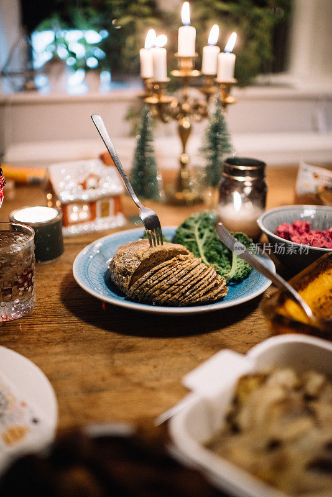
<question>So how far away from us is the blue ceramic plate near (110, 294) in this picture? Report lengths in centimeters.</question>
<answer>Around 74.9 centimeters.</answer>
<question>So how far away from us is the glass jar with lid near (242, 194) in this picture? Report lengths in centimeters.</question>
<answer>Around 91.4 centimeters.</answer>
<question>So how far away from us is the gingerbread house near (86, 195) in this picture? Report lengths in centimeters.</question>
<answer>Around 95.0 centimeters.</answer>
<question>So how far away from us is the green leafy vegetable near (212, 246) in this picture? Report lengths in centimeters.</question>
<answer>Around 84.0 centimeters.</answer>
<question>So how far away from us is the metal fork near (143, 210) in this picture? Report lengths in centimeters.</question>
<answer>Around 83.7 centimeters.</answer>
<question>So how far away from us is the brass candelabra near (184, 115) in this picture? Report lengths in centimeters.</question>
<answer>Around 110.8 centimeters.</answer>
